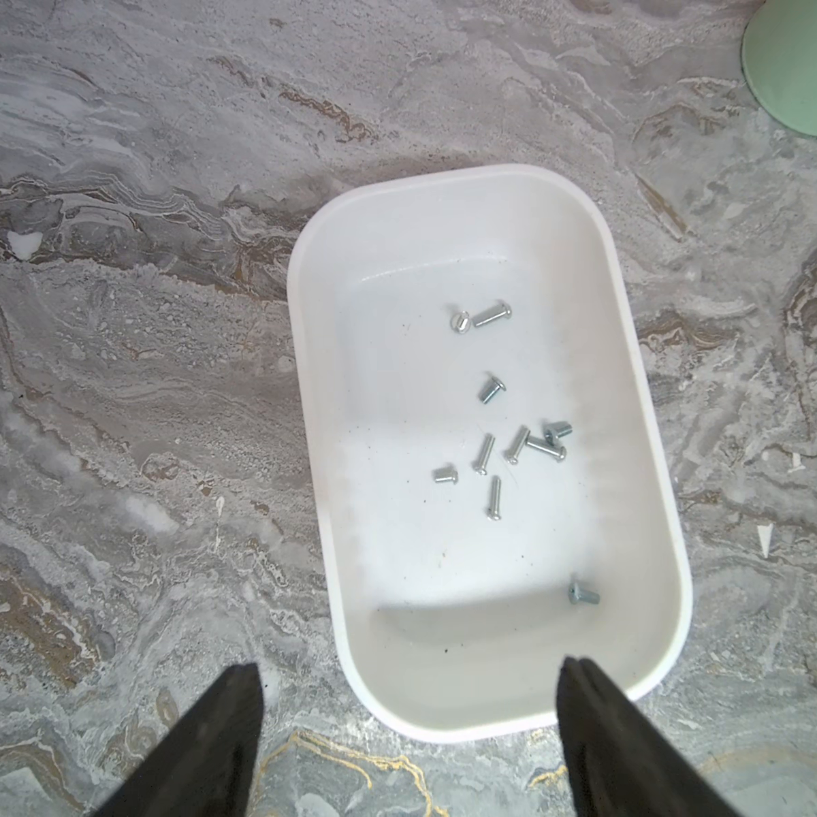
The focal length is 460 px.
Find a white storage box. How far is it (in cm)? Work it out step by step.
Pixel: (473, 719)
Endpoints: (312, 480), (656, 422)
Span in pixels = √((656 - 312)² + (480 - 422)²) = 349 px
Physical span ≈ 15.9 cm
Distance from the camera = focal length · physical span / span in pixels = 460 · 15.9 / 349 = 21.0 cm
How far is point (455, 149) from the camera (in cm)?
29.7
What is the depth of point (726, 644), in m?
0.263
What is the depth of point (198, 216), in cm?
28.7
